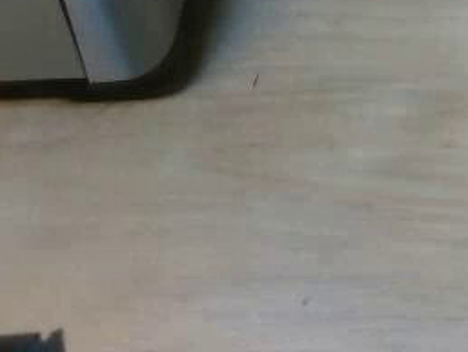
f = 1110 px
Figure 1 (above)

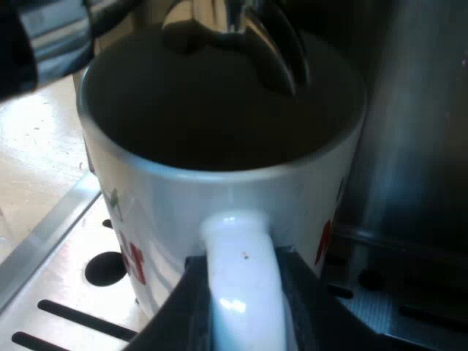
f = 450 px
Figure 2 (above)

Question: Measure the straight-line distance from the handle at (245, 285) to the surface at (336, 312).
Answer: 2.2 cm

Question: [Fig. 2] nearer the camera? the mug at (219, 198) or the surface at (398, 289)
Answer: the mug at (219, 198)

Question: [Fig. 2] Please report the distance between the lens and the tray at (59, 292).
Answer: 19.3 cm

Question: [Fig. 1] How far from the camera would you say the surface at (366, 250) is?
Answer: 31.4 cm

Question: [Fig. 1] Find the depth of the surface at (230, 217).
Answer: 33.3 cm

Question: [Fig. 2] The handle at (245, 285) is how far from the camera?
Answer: 9.3 cm

